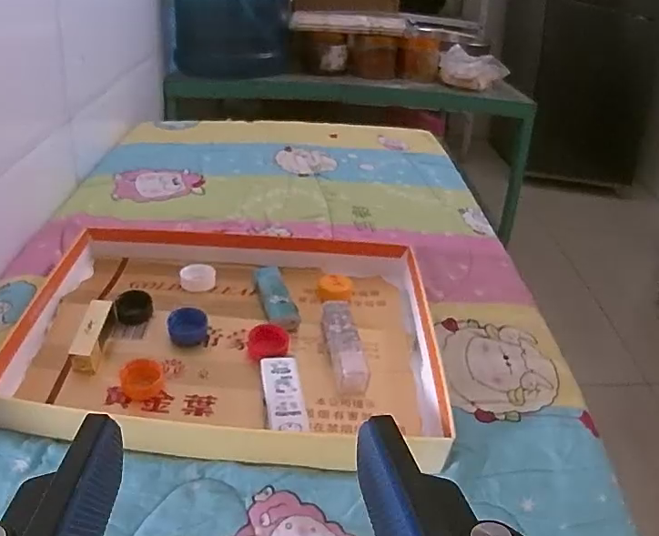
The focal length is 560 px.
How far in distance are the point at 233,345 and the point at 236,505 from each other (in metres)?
0.137

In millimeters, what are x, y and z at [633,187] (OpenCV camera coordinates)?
(1404, -368, 2283)

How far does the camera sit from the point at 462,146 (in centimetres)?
234.0

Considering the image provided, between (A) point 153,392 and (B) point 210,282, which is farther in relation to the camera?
(B) point 210,282

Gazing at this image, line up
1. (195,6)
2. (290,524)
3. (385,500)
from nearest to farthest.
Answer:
(385,500) < (290,524) < (195,6)

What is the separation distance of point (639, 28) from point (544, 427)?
2139 millimetres

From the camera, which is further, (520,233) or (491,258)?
(520,233)

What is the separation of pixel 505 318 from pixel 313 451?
0.234 meters

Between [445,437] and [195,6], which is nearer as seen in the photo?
[445,437]

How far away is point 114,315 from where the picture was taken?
410mm

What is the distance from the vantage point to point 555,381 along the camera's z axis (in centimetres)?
40.5

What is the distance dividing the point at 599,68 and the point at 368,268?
1.953 m

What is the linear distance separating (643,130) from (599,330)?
1.213m

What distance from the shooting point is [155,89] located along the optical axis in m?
1.035

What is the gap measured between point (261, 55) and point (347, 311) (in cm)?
86.5

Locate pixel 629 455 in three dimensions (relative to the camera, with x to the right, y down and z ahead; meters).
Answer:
(0.641, 0.378, 1.011)

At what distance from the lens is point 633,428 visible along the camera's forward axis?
108.0cm

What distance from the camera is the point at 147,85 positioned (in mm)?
972

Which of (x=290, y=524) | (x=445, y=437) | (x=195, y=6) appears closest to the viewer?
(x=290, y=524)

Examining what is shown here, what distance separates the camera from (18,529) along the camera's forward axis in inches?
2.85

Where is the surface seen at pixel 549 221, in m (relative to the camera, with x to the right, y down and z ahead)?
(0.793, -0.166, 1.907)

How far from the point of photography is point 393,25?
113.5 centimetres

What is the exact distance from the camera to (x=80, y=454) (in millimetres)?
94
